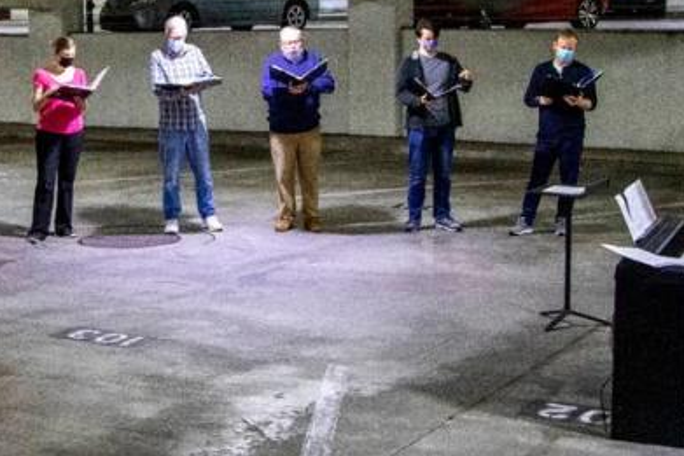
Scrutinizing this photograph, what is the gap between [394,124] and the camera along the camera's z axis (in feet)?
63.3

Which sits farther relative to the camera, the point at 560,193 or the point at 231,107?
the point at 231,107

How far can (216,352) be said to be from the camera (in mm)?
7484

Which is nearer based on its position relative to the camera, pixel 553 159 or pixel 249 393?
pixel 249 393

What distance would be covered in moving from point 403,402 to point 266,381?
0.79m

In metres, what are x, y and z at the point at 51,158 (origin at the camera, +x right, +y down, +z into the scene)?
(-2.68, -0.64, 11.17)

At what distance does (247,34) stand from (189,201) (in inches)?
288

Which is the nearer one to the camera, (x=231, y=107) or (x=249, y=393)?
(x=249, y=393)

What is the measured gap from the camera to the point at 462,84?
11.8 meters

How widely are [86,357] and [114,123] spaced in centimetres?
1493

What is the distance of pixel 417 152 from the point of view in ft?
39.1

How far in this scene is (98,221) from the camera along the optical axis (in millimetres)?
12327

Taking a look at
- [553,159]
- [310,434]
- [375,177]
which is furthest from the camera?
[375,177]

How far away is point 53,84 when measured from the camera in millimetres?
10756

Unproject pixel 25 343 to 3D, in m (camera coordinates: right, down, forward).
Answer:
(-1.97, 0.73, 7.58)

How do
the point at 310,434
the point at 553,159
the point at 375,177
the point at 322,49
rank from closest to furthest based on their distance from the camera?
the point at 310,434
the point at 553,159
the point at 375,177
the point at 322,49

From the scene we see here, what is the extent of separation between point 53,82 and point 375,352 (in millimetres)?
4694

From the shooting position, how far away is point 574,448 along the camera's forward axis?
5.99 meters

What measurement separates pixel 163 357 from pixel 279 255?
10.9 ft

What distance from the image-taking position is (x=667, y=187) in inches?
618

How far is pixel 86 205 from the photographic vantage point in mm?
13362

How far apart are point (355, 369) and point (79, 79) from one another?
4.97 meters

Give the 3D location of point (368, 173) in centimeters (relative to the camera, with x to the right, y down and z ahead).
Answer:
(33, -73, 1667)
